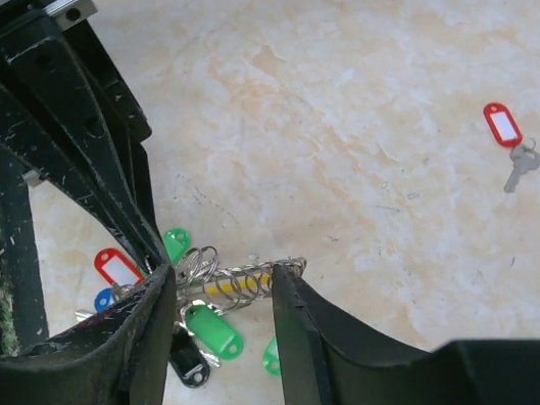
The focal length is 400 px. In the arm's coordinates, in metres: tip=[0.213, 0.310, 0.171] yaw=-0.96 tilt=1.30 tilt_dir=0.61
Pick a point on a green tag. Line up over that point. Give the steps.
Green tag: at (177, 237)
Spot straight below the gripper: (225, 333)
Offset right in the picture ≈ -0.040 m
Offset up in the picture ≈ 0.074 m
Picture right, in the arm's axes = (cos(yaw), sin(yaw)) = (cos(-0.96), sin(-0.96)) = (0.574, -0.819)
Picture up, in the arm's axes = (-sin(yaw), cos(yaw)) = (0.819, 0.574)
Move = offset right × picture right + offset up × picture up = -0.040 × (0.574, -0.819) + 0.074 × (0.819, 0.574) = (0.038, 0.075) m
Target = tip + move = (0.213, 0.310) + (0.038, 0.075) = (0.251, 0.385) m
Distance to move = √(0.038² + 0.075²) = 0.084 m
Lined up already (within 0.02 m)? 0.084 ≥ 0.02, so no
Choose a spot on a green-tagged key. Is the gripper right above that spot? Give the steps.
Green-tagged key: at (210, 327)
Spot straight below the gripper: (225, 333)
Offset right in the picture ≈ -0.011 m
Offset up in the picture ≈ 0.004 m
Picture right, in the arm's axes = (cos(yaw), sin(yaw)) = (cos(-0.96), sin(-0.96)) = (0.574, -0.819)
Picture up, in the arm's axes = (-sin(yaw), cos(yaw)) = (0.819, 0.574)
Move = offset right × picture right + offset up × picture up = -0.011 × (0.574, -0.819) + 0.004 × (0.819, 0.574) = (-0.003, 0.011) m
Target = tip + move = (0.213, 0.310) + (-0.003, 0.011) = (0.210, 0.321) m
Distance to move = √((-0.003)² + 0.011²) = 0.011 m
Lined up (within 0.02 m)? 0.011 < 0.02, so yes
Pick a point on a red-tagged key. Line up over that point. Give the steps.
Red-tagged key: at (500, 122)
Spot straight below the gripper: (225, 333)
Offset right in the picture ≈ 0.249 m
Offset up in the picture ≈ 0.185 m
Picture right, in the arm's axes = (cos(yaw), sin(yaw)) = (cos(-0.96), sin(-0.96)) = (0.574, -0.819)
Picture up, in the arm's axes = (-sin(yaw), cos(yaw)) = (0.819, 0.574)
Move = offset right × picture right + offset up × picture up = 0.249 × (0.574, -0.819) + 0.185 × (0.819, 0.574) = (0.294, -0.098) m
Target = tip + move = (0.213, 0.310) + (0.294, -0.098) = (0.507, 0.212) m
Distance to move = √(0.294² + (-0.098)²) = 0.310 m
Lined up already (within 0.02 m)? 0.310 ≥ 0.02, so no
